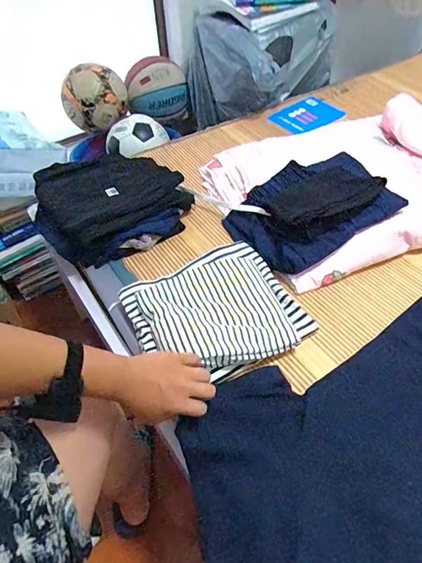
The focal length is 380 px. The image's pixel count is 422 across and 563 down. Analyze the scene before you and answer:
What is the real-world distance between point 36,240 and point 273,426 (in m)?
0.942

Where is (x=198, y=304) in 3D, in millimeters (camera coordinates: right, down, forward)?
(-21, 40, 657)

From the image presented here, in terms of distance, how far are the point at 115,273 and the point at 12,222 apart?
56.2 cm

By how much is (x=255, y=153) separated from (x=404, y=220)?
0.370m

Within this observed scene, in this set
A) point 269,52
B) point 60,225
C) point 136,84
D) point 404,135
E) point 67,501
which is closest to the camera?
point 67,501

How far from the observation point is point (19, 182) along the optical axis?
1027 millimetres

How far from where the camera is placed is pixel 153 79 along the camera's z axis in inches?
50.47

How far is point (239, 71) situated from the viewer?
1.130 m

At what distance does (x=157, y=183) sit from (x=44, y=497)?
1.977 ft

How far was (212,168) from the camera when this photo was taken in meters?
0.940

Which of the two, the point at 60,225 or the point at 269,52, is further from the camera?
the point at 269,52

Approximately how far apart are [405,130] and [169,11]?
993 mm

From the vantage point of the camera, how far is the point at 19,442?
1.532 feet

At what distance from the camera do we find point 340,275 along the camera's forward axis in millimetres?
718

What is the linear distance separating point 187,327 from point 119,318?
0.152 metres

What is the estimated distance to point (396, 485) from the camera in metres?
0.493

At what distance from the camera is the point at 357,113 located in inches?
45.22

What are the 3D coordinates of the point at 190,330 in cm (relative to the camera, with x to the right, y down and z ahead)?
(-3.1, 7.6, 59.5)

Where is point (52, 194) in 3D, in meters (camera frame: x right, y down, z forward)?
(-0.341, -0.185, 0.822)

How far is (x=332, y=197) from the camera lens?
2.378 ft

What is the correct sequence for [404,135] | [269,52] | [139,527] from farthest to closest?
[269,52] → [404,135] → [139,527]

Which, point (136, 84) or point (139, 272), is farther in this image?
point (136, 84)
